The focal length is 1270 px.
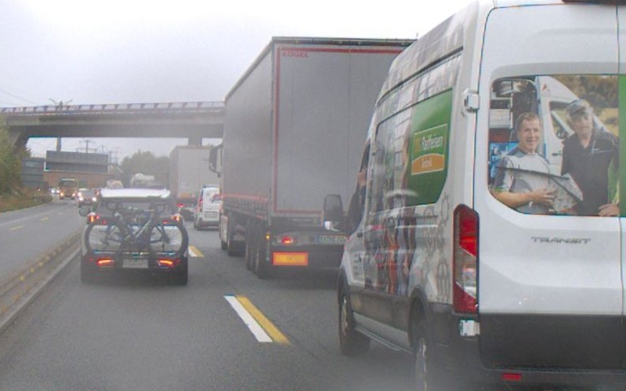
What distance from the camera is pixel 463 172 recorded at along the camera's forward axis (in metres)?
7.94

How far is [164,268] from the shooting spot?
65.3 ft

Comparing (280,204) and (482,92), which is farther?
(280,204)

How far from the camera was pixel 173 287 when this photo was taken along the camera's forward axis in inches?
805

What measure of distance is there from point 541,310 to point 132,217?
1290cm

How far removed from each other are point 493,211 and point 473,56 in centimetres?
98

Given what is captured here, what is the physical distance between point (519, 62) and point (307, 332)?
23.5 ft

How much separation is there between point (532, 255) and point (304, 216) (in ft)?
43.3

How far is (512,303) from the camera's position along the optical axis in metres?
7.70

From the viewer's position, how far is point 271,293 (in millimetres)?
20585

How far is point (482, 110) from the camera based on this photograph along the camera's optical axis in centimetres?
778

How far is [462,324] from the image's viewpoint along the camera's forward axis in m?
7.86

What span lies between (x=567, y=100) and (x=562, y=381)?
5.21ft

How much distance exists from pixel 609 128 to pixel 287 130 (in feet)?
42.9

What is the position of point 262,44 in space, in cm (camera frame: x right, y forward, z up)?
(-81, 2056, 235)

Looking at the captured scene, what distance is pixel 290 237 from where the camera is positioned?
823 inches

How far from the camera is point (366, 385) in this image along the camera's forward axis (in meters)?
10.4

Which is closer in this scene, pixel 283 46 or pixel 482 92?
pixel 482 92

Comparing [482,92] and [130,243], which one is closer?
[482,92]

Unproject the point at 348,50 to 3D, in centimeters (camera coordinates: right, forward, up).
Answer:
(57, 2084, 225)

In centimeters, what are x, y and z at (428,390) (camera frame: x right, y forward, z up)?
(79, 888, -128)
